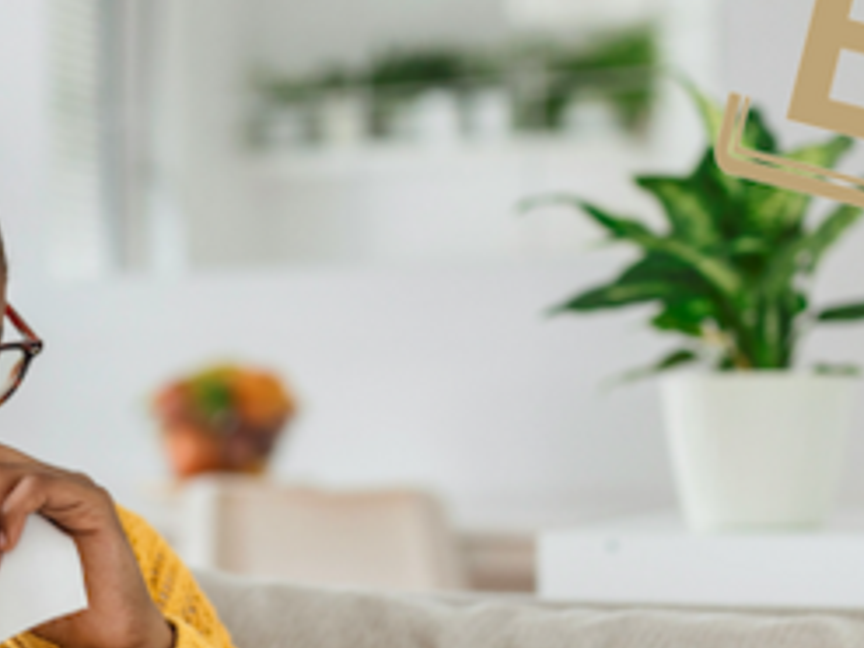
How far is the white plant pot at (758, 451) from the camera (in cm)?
183.8
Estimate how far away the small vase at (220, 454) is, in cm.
312.3
